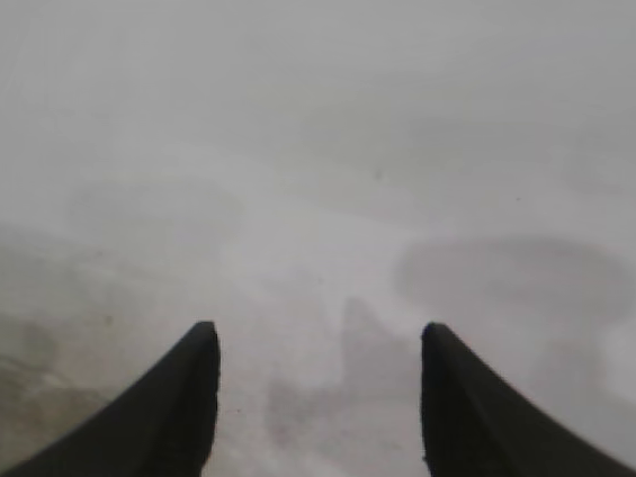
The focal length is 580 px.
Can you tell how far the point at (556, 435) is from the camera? Approximately 8.2 cm
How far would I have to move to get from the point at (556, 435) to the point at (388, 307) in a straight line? Approximately 19.2 cm
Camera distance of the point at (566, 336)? Approximately 24.7 cm
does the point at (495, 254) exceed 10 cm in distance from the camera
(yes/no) Yes
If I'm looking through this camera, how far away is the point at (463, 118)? Approximately 27.8 cm
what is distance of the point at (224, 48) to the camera Approximately 33.2 cm
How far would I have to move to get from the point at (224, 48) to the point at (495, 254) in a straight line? Approximately 19.2 cm
